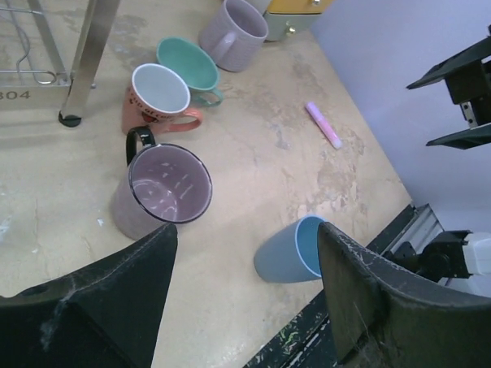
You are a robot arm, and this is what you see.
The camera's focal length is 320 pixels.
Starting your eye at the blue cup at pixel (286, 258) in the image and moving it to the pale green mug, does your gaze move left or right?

Left.

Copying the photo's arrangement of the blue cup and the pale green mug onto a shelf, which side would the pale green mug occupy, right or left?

Left.

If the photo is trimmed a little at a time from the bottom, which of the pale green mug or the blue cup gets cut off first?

The blue cup.

